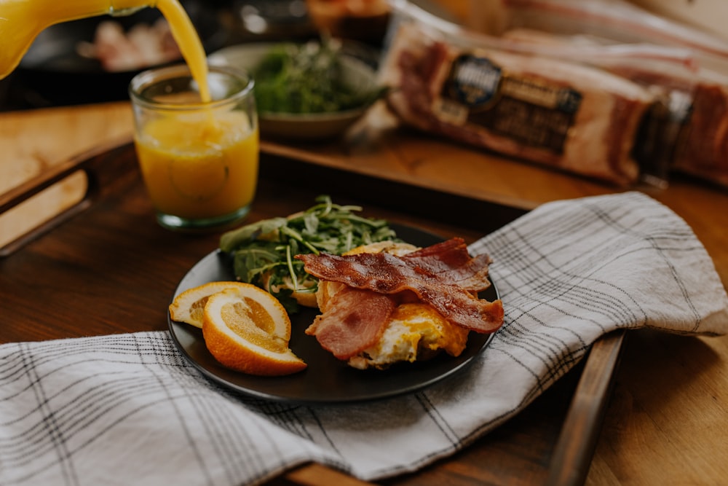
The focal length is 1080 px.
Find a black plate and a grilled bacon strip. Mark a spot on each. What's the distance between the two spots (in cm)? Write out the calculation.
Black plate: at (319, 361), depth: about 61.8 cm
Grilled bacon strip: at (419, 280), depth: about 63.3 cm
Offset in the image plane: about 7.4 cm
Depth offset = 63.3 - 61.8 = 1.5 cm
Distance = sqrt(offset in the image plane^2 + depth offset^2) = sqrt(7.4^2 + 1.5^2) = 7.6 cm
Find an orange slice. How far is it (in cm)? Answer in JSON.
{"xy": [250, 331], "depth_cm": 62.4}
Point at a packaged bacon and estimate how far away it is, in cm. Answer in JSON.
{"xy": [517, 102], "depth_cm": 96.9}
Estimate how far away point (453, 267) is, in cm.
66.6
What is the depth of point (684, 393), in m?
0.646
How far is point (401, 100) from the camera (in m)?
1.047
